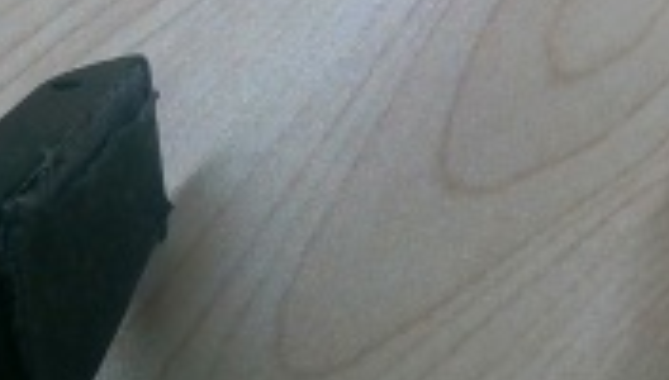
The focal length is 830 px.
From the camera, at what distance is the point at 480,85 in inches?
4.34

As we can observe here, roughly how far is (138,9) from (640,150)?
0.072 meters

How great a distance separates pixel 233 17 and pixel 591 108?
5.1cm

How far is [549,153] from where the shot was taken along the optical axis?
4.18 inches

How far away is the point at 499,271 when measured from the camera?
101 mm

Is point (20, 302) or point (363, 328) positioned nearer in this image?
point (20, 302)

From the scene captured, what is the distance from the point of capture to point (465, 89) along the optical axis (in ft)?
0.362

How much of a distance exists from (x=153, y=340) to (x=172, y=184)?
2.0 centimetres

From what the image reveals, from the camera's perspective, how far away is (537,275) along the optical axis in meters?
0.101

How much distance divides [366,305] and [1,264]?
47 mm

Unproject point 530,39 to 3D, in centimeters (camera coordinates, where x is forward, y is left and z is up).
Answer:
(11.2, -2.7, 2.1)

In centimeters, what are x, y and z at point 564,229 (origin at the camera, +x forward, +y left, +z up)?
(10.2, -2.9, -0.5)

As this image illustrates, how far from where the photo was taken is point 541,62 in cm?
11.1

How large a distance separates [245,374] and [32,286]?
0.120ft

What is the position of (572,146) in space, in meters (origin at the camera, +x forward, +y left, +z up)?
(0.106, -0.031, 0.006)

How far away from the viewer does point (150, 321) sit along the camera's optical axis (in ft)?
0.337

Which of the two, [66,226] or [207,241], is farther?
[207,241]

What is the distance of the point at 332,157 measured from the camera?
0.108 meters

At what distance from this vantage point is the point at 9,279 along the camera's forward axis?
66 mm

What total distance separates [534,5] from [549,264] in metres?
0.038
